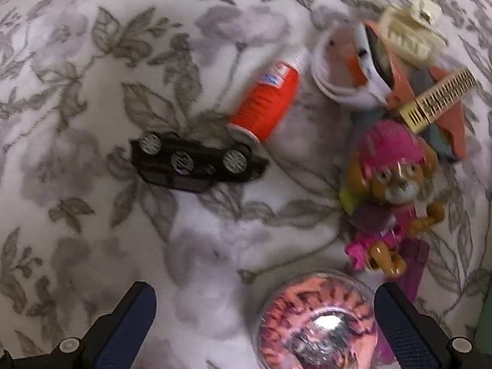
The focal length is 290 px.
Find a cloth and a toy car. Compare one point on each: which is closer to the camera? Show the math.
Cloth: at (134, 12), depth ≈ 17.9 cm
Toy car: at (165, 159), depth ≈ 13.7 cm
Comparison: 13.7 < 17.9
Answer: toy car
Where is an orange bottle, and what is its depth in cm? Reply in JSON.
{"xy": [268, 99], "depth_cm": 15.4}
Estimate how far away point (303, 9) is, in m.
0.187
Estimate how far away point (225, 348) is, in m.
0.153
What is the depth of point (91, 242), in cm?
15.6
